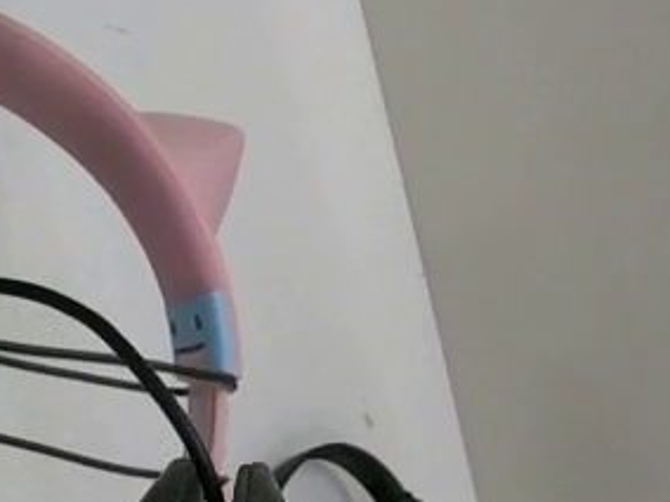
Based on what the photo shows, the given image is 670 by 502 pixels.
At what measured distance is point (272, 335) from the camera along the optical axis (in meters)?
0.60

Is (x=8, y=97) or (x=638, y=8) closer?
(x=8, y=97)

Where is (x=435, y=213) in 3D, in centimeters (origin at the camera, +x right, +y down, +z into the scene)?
(8.4, -3.0, 80.6)

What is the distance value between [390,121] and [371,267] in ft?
0.51

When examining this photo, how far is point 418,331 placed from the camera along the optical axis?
774 millimetres

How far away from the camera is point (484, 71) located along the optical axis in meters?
0.78

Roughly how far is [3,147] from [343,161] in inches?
13.02

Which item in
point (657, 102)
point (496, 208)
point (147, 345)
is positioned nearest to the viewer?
point (147, 345)

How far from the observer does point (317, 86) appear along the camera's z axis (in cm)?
73.6

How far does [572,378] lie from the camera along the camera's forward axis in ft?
2.44

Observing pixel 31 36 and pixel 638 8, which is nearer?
pixel 31 36

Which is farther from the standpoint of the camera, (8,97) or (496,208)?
(496,208)

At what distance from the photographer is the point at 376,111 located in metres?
0.81

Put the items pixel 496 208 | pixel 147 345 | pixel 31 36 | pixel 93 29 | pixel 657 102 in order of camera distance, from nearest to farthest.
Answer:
1. pixel 31 36
2. pixel 147 345
3. pixel 93 29
4. pixel 657 102
5. pixel 496 208

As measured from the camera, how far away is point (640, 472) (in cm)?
71.6

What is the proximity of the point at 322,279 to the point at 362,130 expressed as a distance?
0.533 ft

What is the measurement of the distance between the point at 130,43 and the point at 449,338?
38.1 centimetres

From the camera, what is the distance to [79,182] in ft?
1.62

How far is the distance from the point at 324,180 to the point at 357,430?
0.19m

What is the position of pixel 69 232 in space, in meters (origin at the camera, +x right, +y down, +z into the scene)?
(-0.139, -0.010, 0.478)

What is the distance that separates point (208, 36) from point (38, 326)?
26.4 centimetres

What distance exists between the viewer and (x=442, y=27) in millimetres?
798

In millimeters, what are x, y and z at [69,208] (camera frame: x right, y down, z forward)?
(-140, -22, 483)
